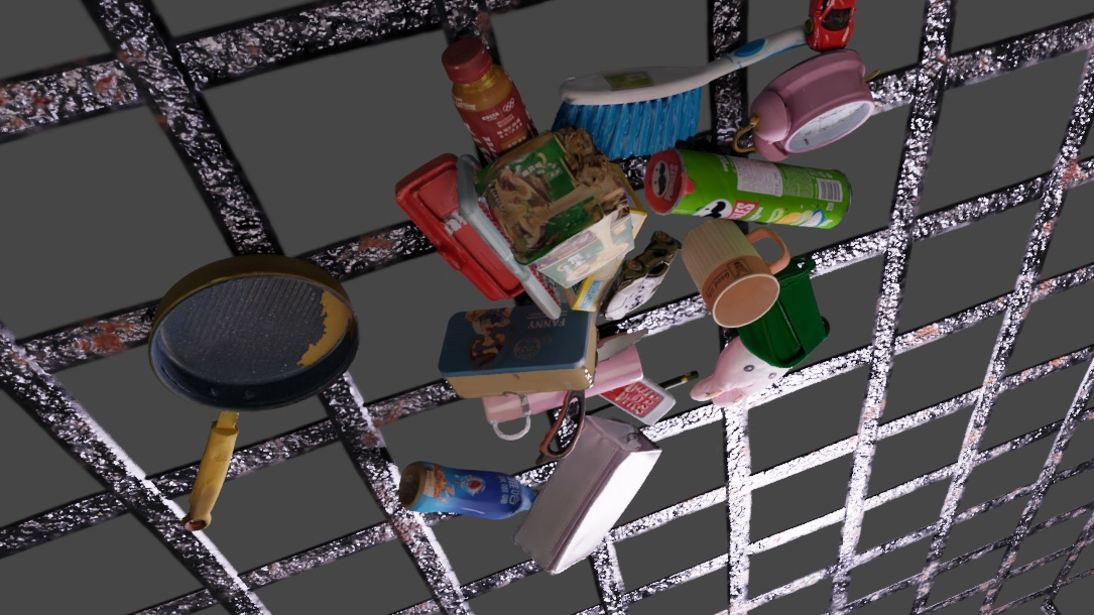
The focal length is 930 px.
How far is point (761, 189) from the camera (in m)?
0.969
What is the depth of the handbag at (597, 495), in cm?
126.3
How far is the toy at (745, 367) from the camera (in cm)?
129.0
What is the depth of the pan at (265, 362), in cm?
96.5
